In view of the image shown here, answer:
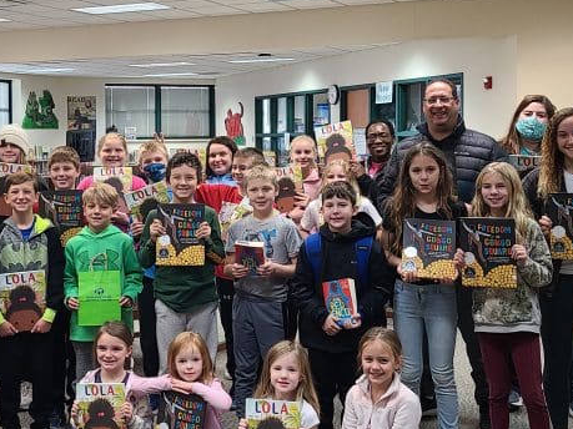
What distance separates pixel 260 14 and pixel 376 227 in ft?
24.7

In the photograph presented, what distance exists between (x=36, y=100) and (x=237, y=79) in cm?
412

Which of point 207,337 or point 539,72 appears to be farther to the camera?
point 539,72

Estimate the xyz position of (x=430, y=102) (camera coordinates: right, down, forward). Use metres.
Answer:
(0.67, -0.53, 4.15)

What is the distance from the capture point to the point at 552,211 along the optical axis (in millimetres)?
3478

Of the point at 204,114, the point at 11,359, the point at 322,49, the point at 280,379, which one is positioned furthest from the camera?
the point at 204,114

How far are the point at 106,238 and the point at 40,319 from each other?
461 mm

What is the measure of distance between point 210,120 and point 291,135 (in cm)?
477

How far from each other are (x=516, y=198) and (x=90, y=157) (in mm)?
16033

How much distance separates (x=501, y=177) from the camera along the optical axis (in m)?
3.47

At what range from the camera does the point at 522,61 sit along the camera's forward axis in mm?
9669

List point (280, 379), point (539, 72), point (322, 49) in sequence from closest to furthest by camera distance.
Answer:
point (280, 379)
point (539, 72)
point (322, 49)

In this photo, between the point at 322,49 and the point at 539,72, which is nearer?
the point at 539,72

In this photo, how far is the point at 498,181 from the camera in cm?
347

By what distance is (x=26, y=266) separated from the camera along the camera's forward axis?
3.86 meters

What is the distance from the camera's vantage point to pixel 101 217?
3.91 meters

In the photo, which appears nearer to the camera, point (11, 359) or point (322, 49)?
point (11, 359)

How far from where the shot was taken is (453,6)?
32.3 ft

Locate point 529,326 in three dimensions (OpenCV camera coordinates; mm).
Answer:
(923, 423, 3459)

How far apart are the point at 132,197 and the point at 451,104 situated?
1.67 meters

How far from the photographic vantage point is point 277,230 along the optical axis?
156 inches

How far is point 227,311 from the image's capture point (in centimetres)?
503

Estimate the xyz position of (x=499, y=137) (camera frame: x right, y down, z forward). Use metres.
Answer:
(2.39, -0.87, 10.08)
